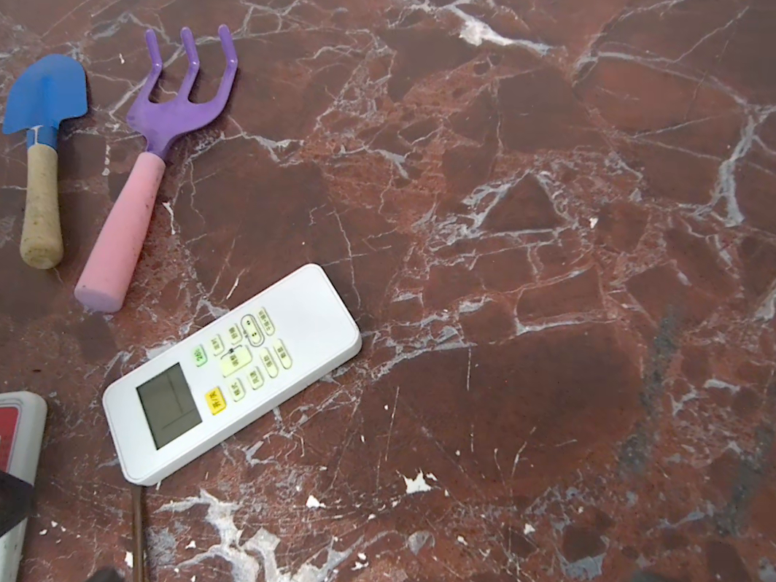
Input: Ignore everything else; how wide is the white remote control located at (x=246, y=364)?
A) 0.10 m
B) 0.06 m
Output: B
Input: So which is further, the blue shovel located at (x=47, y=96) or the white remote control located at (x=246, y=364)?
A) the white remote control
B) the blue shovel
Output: B
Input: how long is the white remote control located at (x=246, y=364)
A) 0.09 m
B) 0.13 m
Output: B
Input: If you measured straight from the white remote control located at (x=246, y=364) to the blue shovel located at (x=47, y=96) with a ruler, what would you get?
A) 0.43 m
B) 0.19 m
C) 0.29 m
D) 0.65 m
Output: C
